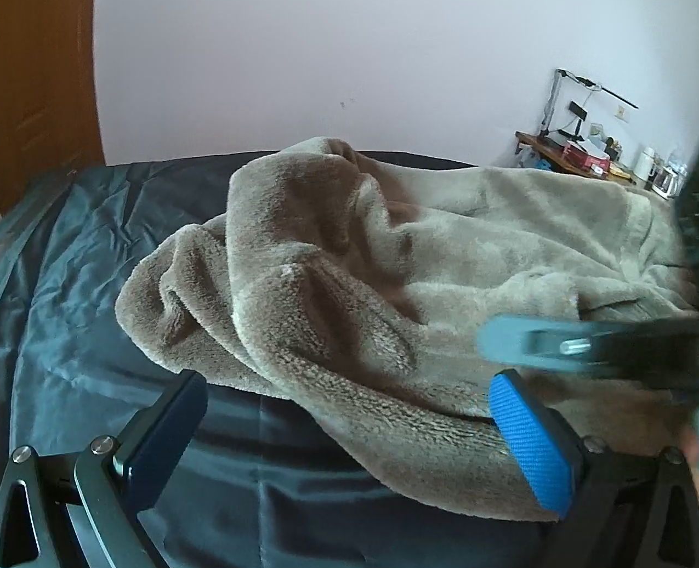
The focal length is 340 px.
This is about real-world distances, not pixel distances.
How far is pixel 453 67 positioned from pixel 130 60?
1.559 metres

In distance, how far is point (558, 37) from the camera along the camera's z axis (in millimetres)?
1155

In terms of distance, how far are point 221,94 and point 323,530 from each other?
1658 millimetres

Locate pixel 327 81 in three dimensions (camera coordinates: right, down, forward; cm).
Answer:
(-10.1, -92.9, 135.1)

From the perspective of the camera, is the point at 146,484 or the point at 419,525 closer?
the point at 146,484

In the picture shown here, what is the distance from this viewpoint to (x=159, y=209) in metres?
0.320

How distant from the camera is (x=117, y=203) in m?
0.325

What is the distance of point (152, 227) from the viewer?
29.6 centimetres

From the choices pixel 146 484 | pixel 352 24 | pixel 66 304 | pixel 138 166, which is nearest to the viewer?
pixel 146 484

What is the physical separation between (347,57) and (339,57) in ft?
0.124

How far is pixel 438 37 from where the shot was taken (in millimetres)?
1225

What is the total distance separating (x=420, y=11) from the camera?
1132 millimetres

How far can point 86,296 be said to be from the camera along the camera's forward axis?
8.58 inches

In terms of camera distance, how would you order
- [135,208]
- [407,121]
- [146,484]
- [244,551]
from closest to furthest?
1. [146,484]
2. [244,551]
3. [135,208]
4. [407,121]

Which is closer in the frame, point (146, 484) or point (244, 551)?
point (146, 484)

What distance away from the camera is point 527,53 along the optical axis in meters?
1.245

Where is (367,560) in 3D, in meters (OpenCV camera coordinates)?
(0.009, 0.133, 0.121)

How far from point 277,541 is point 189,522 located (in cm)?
4.5

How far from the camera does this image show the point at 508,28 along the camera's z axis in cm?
116.3

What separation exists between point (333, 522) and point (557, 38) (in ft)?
6.771

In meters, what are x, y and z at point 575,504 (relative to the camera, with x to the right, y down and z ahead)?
(0.046, 0.045, 0.045)

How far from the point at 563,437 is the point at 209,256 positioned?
0.184 m

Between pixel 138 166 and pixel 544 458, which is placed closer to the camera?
pixel 544 458
